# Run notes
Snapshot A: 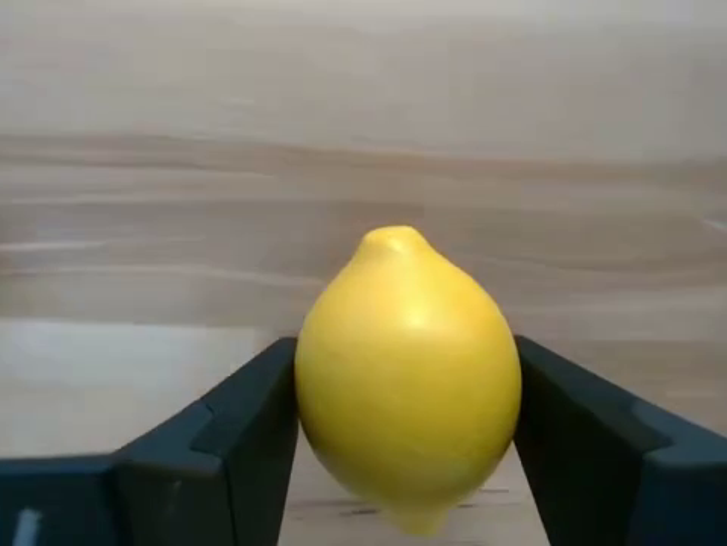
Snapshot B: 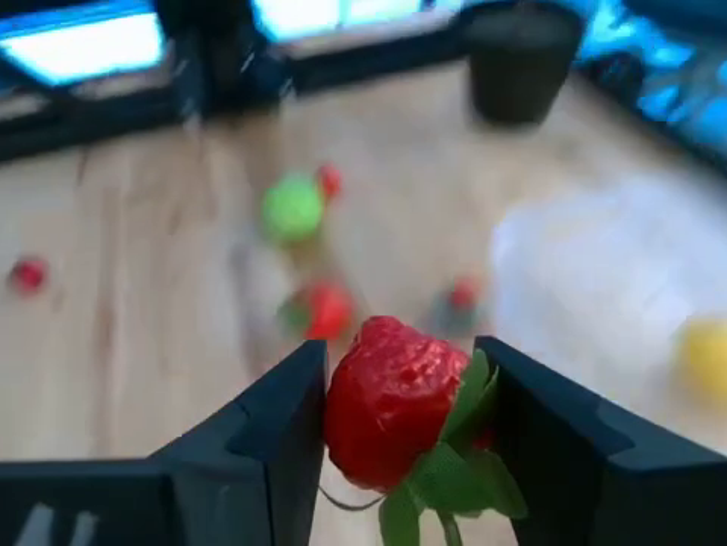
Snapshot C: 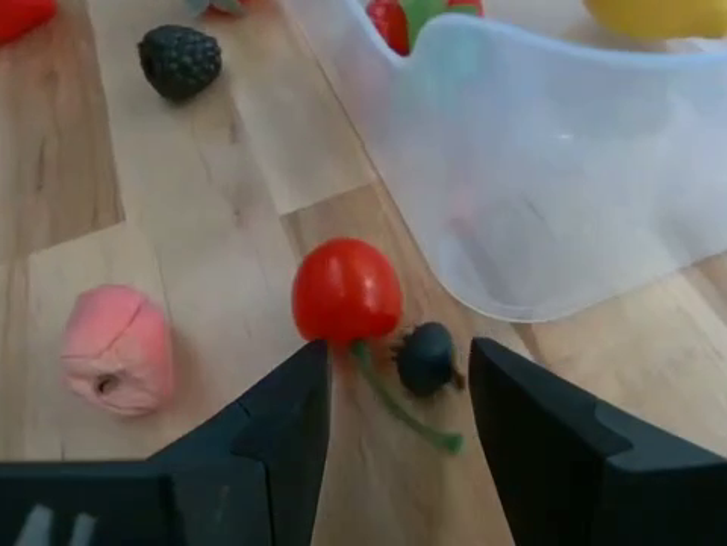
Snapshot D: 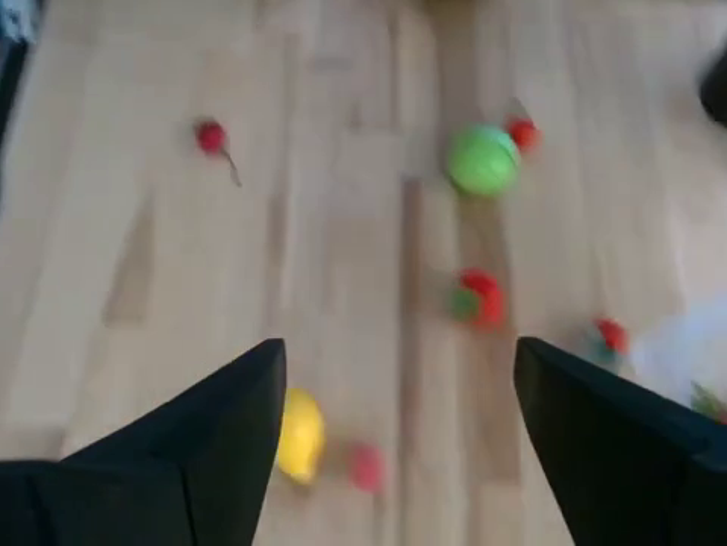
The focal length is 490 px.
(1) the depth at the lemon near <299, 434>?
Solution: 29.4 cm.
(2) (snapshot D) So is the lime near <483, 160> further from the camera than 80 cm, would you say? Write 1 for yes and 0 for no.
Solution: 0
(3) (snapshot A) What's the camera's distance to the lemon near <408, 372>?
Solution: 8.0 cm.
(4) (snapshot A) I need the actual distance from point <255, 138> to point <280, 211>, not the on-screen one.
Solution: 2.1 cm.
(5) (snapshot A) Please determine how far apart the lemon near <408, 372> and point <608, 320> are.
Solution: 8.8 cm.
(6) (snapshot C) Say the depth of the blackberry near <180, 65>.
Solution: 16.3 cm.
